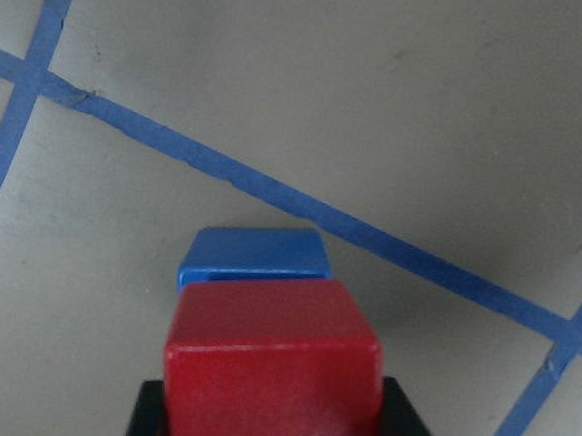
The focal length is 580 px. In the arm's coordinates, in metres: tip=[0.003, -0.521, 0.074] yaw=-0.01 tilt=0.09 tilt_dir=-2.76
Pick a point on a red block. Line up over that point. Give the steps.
Red block: pixel (273, 363)
Spot straight below the gripper: (267, 410)
Error right in the picture ≈ 0.003 m
Error up in the picture ≈ 0.024 m
Picture right, in the arm's axes = (cos(yaw), sin(yaw)) = (cos(-0.01), sin(-0.01)) = (1.000, -0.010)
Picture up, in the arm's axes = (-sin(yaw), cos(yaw)) = (0.010, 1.000)
Move = error right · picture right + error up · picture up = 0.003 · (1.000, -0.010) + 0.024 · (0.010, 1.000) = (0.003, 0.024) m
Goal = tip + move = (0.003, -0.521) + (0.003, 0.024) = (0.006, -0.497) m
Distance to move = √(0.003² + 0.024²) = 0.024 m
Already lined up (within 0.02 m)? 0.024 ≥ 0.02, so no
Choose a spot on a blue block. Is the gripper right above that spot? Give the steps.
Blue block: pixel (223, 254)
Spot straight below the gripper: (267, 410)
Error right in the picture ≈ -0.014 m
Error up in the picture ≈ 0.035 m
Picture right, in the arm's axes = (cos(yaw), sin(yaw)) = (cos(-0.01), sin(-0.01)) = (1.000, -0.010)
Picture up, in the arm's axes = (-sin(yaw), cos(yaw)) = (0.010, 1.000)
Move = error right · picture right + error up · picture up = -0.014 · (1.000, -0.010) + 0.035 · (0.010, 1.000) = (-0.014, 0.035) m
Goal = tip + move = (0.003, -0.521) + (-0.014, 0.035) = (-0.011, -0.486) m
Distance to move = √((-0.014)² + 0.035²) = 0.038 m
Lined up (within 0.02 m)? 0.038 ≥ 0.02, so no
